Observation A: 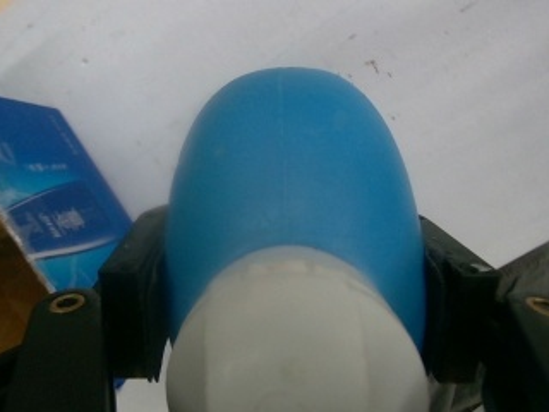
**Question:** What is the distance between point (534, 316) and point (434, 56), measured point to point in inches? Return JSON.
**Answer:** {"result_in": 14.2}

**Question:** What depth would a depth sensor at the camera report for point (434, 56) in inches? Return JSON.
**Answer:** {"result_in": 14.6}

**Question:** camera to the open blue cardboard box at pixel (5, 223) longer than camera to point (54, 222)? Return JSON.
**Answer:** {"result": false}

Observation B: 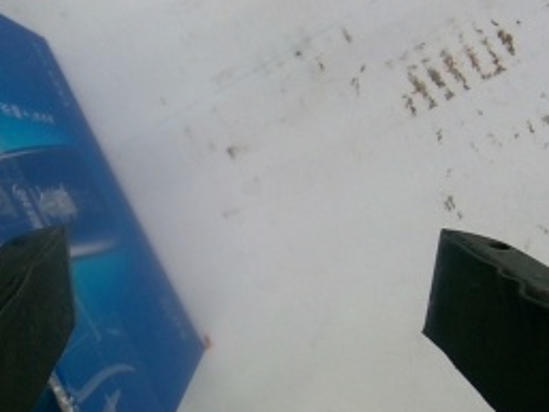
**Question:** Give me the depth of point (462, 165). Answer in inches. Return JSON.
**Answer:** {"result_in": 12.4}

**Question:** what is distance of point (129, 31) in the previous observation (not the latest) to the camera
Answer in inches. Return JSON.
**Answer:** {"result_in": 14.4}

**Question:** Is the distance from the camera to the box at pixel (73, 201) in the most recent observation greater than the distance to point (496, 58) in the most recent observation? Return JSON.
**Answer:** {"result": false}

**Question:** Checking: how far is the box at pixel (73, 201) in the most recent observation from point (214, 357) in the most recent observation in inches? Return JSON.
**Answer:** {"result_in": 6.2}

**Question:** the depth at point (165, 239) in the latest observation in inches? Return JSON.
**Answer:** {"result_in": 12.5}

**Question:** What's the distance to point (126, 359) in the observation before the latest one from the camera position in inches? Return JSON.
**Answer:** {"result_in": 2.8}

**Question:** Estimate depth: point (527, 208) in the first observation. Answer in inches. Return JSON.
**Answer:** {"result_in": 15.4}

